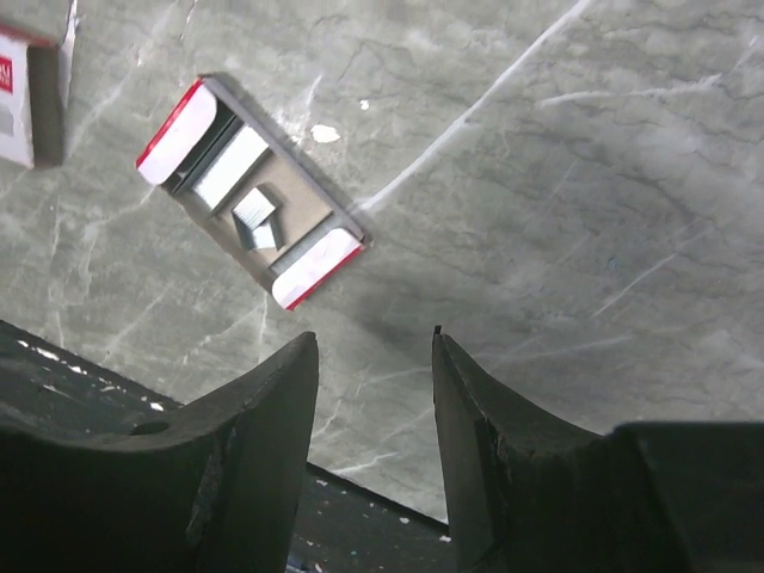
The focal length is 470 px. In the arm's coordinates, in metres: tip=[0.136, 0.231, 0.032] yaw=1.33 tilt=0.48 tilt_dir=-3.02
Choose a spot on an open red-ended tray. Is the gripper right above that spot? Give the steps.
Open red-ended tray: at (177, 130)
Where the gripper would land: (387, 311)
Error right in the picture ≈ -0.062 m
Error up in the picture ≈ 0.062 m
Picture right, in the arm's axes = (cos(yaw), sin(yaw)) = (cos(1.33), sin(1.33)) = (0.238, 0.971)
Picture up, in the arm's axes = (-sin(yaw), cos(yaw)) = (-0.971, 0.238)
Move = error right * picture right + error up * picture up = -0.062 * (0.238, 0.971) + 0.062 * (-0.971, 0.238) = (-0.075, -0.045) m
New position = tip + move = (0.136, 0.231) + (-0.075, -0.045) = (0.061, 0.186) m
Distance to move = sqrt((-0.075)^2 + (-0.045)^2) = 0.087 m
Lined up (within 0.02 m)? 0.087 >= 0.02, so no
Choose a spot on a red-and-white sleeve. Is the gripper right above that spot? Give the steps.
Red-and-white sleeve: at (18, 97)
Where the gripper would land: (387, 311)
Error right in the picture ≈ -0.112 m
Error up in the picture ≈ 0.071 m
Picture right, in the arm's axes = (cos(yaw), sin(yaw)) = (cos(1.33), sin(1.33)) = (0.238, 0.971)
Picture up, in the arm's axes = (-sin(yaw), cos(yaw)) = (-0.971, 0.238)
Move = error right * picture right + error up * picture up = -0.112 * (0.238, 0.971) + 0.071 * (-0.971, 0.238) = (-0.096, -0.092) m
New position = tip + move = (0.136, 0.231) + (-0.096, -0.092) = (0.040, 0.139) m
Distance to move = sqrt((-0.096)^2 + (-0.092)^2) = 0.133 m
Lined up (within 0.02 m)? 0.133 >= 0.02, so no
